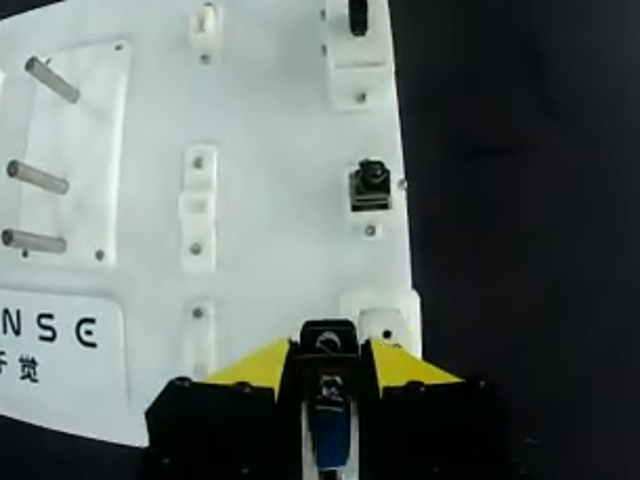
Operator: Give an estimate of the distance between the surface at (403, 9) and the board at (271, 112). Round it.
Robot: Just about 9 cm.
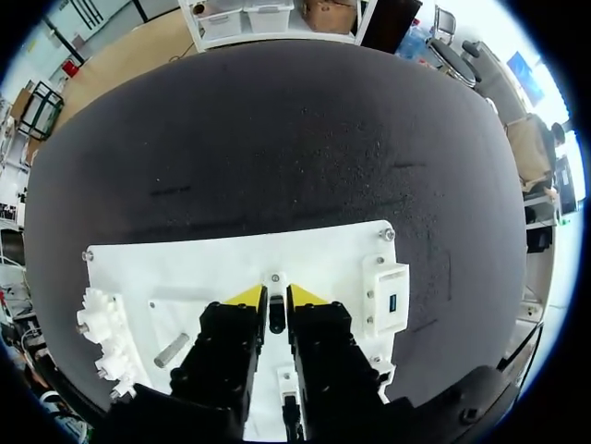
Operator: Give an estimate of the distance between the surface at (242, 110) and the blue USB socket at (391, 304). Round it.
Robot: Just about 19 cm.
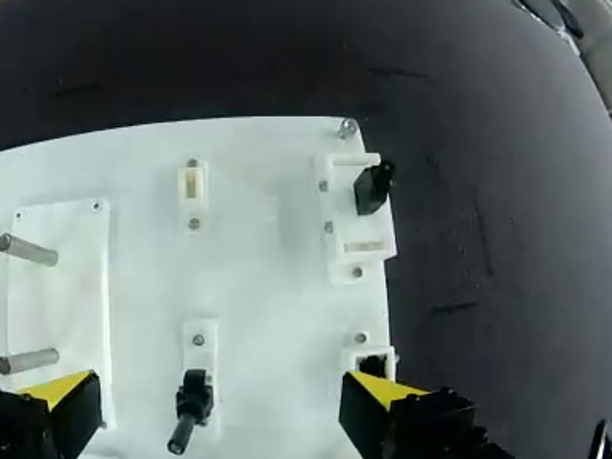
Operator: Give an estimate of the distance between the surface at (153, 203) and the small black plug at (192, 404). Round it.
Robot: Just about 10 cm.
